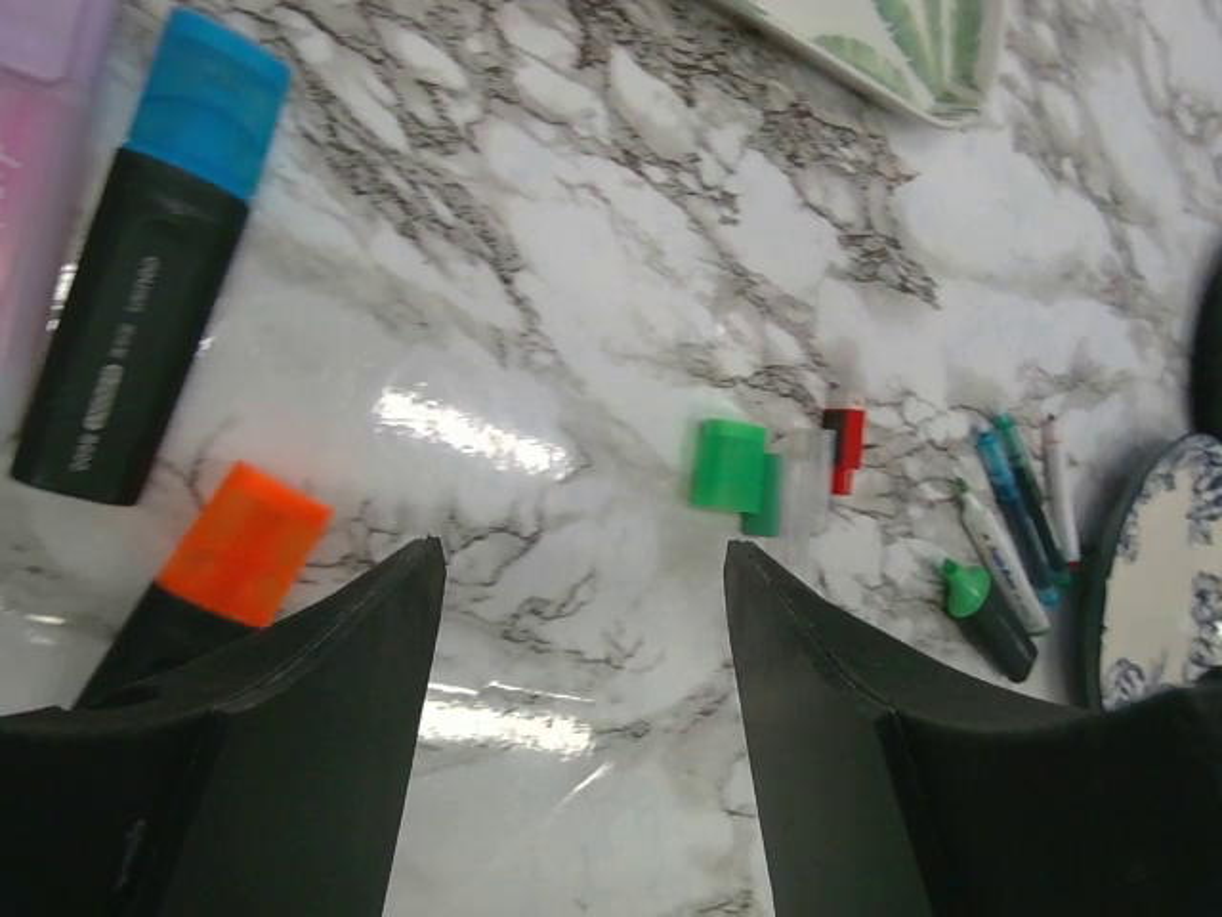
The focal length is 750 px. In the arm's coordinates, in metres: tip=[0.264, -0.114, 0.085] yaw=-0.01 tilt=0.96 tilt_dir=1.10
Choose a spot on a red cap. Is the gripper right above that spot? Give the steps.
Red cap: pixel (239, 558)
Going straight down, the gripper lands at: (452, 523)
Error right in the picture ≈ -0.057 m
Error up in the picture ≈ -0.003 m
Picture right, in the arm's axes = (cos(yaw), sin(yaw)) = (cos(-0.01), sin(-0.01)) = (1.000, -0.010)
Picture up, in the arm's axes = (-sin(yaw), cos(yaw)) = (0.010, 1.000)
Move = error right × picture right + error up × picture up = -0.057 × (1.000, -0.010) + (-0.003) × (0.010, 1.000) = (-0.057, -0.002) m
Goal = tip + move = (0.264, -0.114) + (-0.057, -0.002) = (0.207, -0.116) m
Length of the move = √((-0.057)² + (-0.002)²) = 0.057 m
Lined up (within 0.02 m)? 0.057 ≥ 0.02, so no
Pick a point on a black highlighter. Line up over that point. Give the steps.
Black highlighter: pixel (167, 228)
Going straight down, the gripper lands at: (452, 523)
Error right in the picture ≈ -0.069 m
Error up in the picture ≈ 0.069 m
Picture right, in the arm's axes = (cos(yaw), sin(yaw)) = (cos(-0.01), sin(-0.01)) = (1.000, -0.010)
Picture up, in the arm's axes = (-sin(yaw), cos(yaw)) = (0.010, 1.000)
Move = error right × picture right + error up × picture up = -0.069 × (1.000, -0.010) + 0.069 × (0.010, 1.000) = (-0.068, 0.070) m
Goal = tip + move = (0.264, -0.114) + (-0.068, 0.070) = (0.196, -0.044) m
Length of the move = √((-0.068)² + 0.070²) = 0.098 m
Lined up to begin with (within 0.02 m)? 0.098 ≥ 0.02, so no
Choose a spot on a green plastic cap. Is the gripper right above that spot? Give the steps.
Green plastic cap: pixel (969, 583)
Going straight down, the gripper lands at: (452, 523)
Error right in the picture ≈ 0.235 m
Error up in the picture ≈ -0.043 m
Picture right, in the arm's axes = (cos(yaw), sin(yaw)) = (cos(-0.01), sin(-0.01)) = (1.000, -0.010)
Picture up, in the arm's axes = (-sin(yaw), cos(yaw)) = (0.010, 1.000)
Move = error right × picture right + error up × picture up = 0.235 × (1.000, -0.010) + (-0.043) × (0.010, 1.000) = (0.235, -0.045) m
Goal = tip + move = (0.264, -0.114) + (0.235, -0.045) = (0.499, -0.159) m
Length of the move = √(0.235² + (-0.045)²) = 0.239 m
Lined up (within 0.02 m)? 0.239 ≥ 0.02, so no
